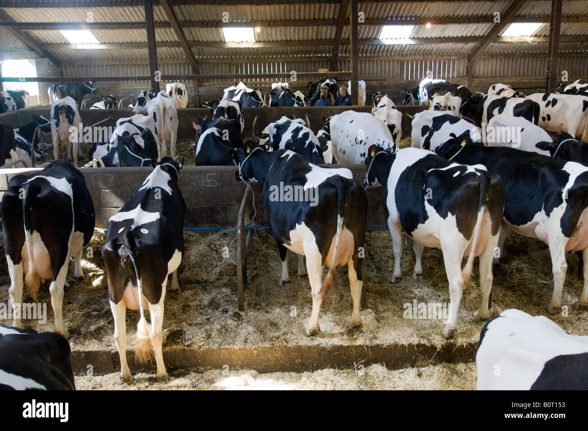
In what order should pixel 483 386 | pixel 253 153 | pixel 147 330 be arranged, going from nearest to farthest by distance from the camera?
pixel 483 386 < pixel 147 330 < pixel 253 153

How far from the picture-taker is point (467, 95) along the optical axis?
15391 mm

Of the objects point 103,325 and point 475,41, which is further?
point 475,41

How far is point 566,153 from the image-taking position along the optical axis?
6.68m

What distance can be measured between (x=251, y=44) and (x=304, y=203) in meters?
15.8

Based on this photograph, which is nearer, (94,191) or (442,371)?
(442,371)

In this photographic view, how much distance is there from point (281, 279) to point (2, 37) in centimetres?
1992

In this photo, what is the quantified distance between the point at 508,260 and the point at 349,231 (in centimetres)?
298

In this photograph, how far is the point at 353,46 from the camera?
1236 centimetres

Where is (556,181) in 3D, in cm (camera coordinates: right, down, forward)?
(284, -37, 509)

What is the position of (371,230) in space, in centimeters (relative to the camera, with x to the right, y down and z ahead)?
(113, 22, 686)

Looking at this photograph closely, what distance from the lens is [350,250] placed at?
4746 millimetres

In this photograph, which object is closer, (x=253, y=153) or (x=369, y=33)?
(x=253, y=153)

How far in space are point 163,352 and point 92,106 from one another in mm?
14113

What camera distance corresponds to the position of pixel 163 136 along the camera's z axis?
10312 mm

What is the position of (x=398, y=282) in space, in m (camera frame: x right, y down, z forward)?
(1.31, 0.84, 5.88)

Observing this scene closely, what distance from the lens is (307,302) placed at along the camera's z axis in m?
5.45

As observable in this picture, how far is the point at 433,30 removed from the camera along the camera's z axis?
62.0ft

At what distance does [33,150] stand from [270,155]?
5954mm

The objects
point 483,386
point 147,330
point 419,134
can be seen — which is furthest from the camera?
point 419,134

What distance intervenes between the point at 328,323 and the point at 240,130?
19.5 feet

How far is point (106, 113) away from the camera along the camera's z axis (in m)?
11.7

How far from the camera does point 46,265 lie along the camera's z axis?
15.8 feet
